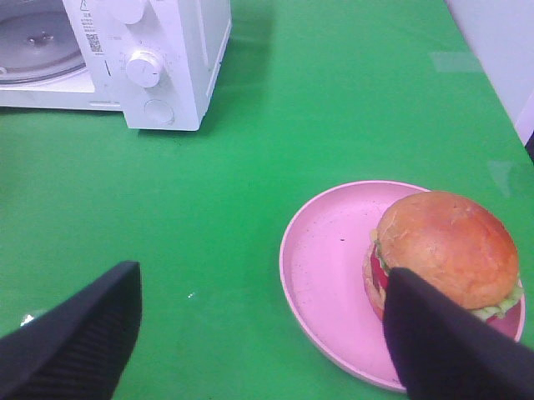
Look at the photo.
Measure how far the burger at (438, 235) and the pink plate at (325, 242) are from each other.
Around 5.3 inches
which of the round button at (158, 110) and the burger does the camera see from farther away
The round button
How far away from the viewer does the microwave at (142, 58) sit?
Around 17.4 inches
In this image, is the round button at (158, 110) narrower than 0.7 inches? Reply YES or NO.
NO
